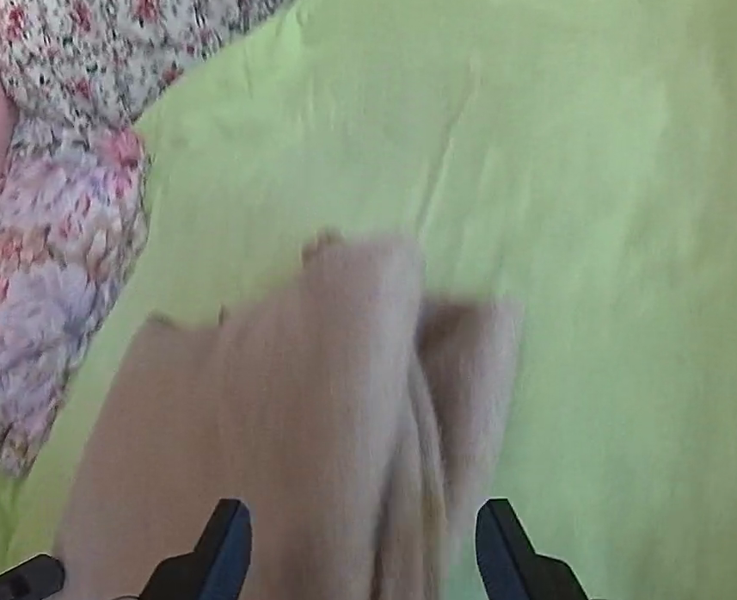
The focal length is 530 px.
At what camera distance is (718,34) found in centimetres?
19.8

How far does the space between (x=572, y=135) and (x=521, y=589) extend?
8.42 inches

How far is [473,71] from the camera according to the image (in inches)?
12.00

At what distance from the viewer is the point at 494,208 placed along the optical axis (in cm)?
24.1

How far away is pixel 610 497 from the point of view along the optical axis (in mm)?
142

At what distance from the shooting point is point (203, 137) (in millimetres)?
510

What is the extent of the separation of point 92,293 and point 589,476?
60.3 centimetres

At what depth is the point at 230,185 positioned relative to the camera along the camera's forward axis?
474 millimetres

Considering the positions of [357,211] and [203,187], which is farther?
[203,187]

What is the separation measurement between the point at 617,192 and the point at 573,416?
99 mm

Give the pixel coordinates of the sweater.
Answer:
[280, 497]

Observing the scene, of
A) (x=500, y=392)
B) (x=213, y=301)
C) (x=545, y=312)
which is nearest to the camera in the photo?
(x=500, y=392)

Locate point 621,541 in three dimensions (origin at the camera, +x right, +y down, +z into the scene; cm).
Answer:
(7.5, 6.8, 13.1)

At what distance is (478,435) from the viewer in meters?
0.16

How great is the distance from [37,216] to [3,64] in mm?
239

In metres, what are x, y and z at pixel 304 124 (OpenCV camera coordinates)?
(-0.053, -0.149, 0.427)

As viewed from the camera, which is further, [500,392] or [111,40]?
[111,40]

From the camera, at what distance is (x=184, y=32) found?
0.49 m
